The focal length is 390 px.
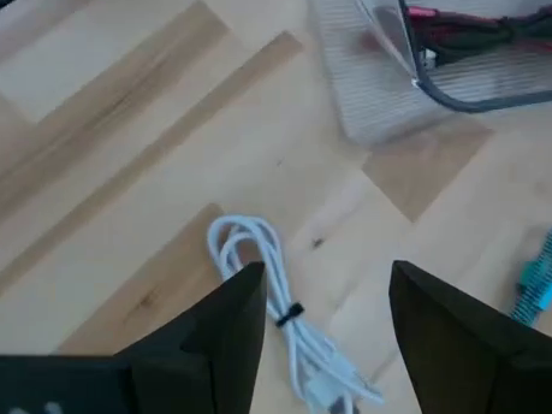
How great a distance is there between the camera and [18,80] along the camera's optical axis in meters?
0.199

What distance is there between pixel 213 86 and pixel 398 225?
0.134m

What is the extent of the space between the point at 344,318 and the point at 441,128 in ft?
0.440

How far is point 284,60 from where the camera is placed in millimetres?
230

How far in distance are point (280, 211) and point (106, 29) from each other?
13.6 cm

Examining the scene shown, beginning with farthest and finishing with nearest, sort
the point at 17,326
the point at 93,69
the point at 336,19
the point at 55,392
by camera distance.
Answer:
1. the point at 336,19
2. the point at 93,69
3. the point at 17,326
4. the point at 55,392

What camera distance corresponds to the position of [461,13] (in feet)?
0.810

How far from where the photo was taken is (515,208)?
0.244m

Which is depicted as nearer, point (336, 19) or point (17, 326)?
point (17, 326)

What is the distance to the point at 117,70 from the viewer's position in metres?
0.209

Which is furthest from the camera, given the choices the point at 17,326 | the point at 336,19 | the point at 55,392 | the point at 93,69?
the point at 336,19

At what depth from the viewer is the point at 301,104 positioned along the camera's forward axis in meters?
0.226

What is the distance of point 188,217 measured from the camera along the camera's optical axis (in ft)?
0.670

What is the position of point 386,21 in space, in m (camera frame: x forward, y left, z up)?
(0.233, -0.068, 0.113)

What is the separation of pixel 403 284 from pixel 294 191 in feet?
0.432

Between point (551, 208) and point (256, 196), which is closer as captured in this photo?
point (256, 196)

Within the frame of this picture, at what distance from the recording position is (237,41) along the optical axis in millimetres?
227

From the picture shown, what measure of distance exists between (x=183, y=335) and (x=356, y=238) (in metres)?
0.168

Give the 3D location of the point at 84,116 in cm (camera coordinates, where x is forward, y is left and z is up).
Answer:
(20.2, 9.8, 4.7)

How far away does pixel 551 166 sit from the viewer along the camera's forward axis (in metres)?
0.254

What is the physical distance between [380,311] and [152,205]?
0.453 ft

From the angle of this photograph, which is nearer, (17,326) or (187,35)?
(17,326)

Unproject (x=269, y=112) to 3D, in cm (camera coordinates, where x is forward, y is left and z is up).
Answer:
(22.2, 0.3, 5.4)
